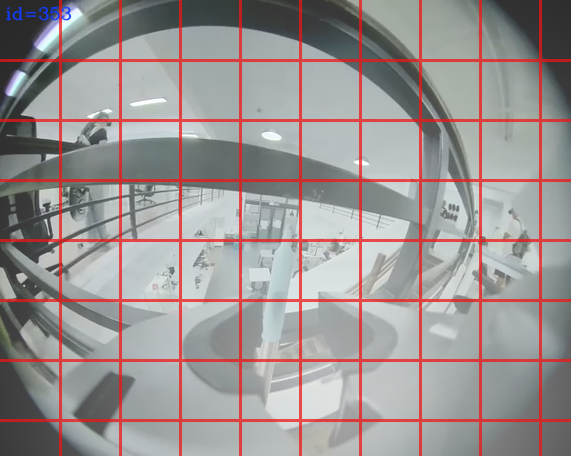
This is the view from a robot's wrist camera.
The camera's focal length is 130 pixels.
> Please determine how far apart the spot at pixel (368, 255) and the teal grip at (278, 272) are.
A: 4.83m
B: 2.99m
B
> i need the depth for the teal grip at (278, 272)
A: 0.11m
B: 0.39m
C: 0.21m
A
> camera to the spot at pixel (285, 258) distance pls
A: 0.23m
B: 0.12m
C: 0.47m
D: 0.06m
B
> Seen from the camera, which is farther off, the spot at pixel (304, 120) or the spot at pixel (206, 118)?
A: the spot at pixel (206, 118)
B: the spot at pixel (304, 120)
B
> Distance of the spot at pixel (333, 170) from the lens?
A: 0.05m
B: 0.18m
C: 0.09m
C
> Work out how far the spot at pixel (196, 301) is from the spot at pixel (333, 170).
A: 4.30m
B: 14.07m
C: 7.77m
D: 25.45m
A
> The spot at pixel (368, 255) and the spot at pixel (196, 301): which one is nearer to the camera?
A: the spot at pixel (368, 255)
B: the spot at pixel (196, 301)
A
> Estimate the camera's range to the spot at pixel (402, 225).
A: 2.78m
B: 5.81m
A
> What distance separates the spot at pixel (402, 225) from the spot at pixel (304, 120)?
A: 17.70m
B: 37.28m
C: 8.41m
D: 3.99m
D
